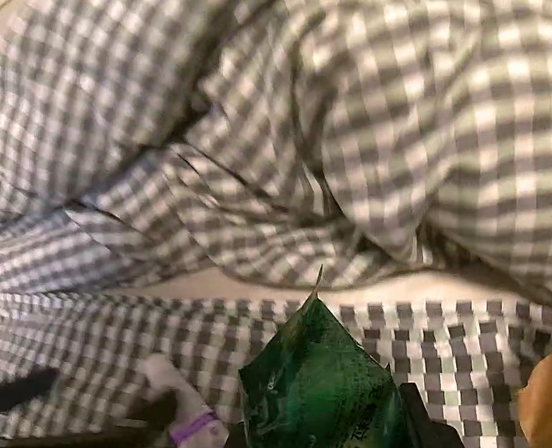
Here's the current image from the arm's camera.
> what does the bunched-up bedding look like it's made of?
woven fabric, probably cotton
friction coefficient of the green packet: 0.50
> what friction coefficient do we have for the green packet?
0.50
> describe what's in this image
A wrist or gripper camera view of a bed with checked bedding in a bunched pile, a shiny green packet with a pointed corner at the bottom, and a pale object with a purple band to its left.
> From this vantage point, how far off is the checked sheet near 406,349?
About 19.9 cm.
